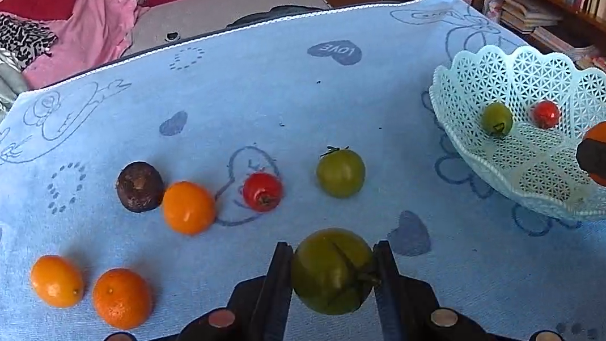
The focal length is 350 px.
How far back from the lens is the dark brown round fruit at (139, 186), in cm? Roughly 24.3 centimeters.
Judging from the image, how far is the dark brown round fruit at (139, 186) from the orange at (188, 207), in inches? Roughly 2.3 inches.
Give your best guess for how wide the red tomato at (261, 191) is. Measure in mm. It's about 29 millimeters across.
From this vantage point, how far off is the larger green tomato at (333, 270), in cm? It's 10.4 centimeters away.
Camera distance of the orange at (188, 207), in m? About 0.222 meters.
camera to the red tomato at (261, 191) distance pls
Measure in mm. The camera is 237 millimeters from the red tomato at (261, 191).
